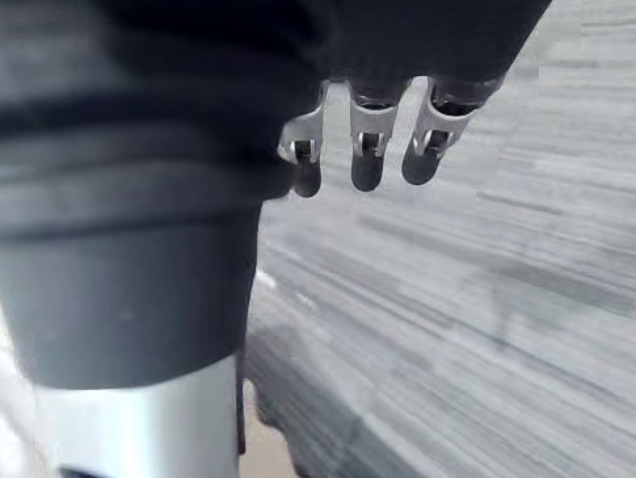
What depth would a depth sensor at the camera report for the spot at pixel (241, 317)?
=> about 6.9 cm
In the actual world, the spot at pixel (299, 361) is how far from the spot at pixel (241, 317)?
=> about 77.3 cm
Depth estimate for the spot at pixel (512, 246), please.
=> about 61.5 cm
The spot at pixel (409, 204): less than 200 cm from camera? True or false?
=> true
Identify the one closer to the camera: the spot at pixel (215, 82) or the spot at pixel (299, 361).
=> the spot at pixel (215, 82)
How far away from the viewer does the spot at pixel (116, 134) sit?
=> about 4.9 cm
